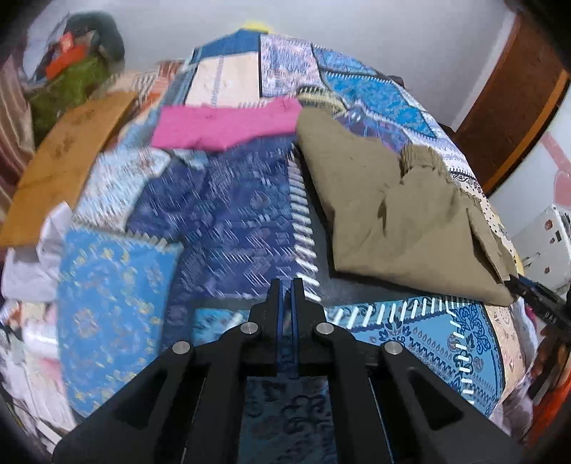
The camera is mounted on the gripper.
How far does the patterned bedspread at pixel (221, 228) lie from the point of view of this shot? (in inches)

about 6.3 inches

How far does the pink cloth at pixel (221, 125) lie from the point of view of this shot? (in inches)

about 13.0 inches

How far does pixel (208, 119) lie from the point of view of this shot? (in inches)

about 13.7 inches

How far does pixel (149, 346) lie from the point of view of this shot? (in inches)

about 5.3 inches

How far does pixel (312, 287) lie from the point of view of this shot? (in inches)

about 5.2 inches

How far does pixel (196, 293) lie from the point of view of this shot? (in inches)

about 5.2 inches

